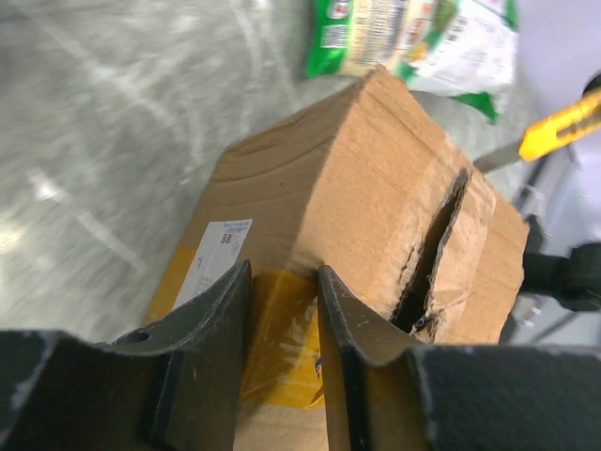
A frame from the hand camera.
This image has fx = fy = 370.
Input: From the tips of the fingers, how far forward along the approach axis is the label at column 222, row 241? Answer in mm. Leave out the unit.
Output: 38
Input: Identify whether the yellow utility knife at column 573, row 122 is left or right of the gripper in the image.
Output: right
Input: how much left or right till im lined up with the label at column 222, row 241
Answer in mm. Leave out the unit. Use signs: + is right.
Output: -36
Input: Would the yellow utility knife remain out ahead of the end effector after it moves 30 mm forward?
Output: yes
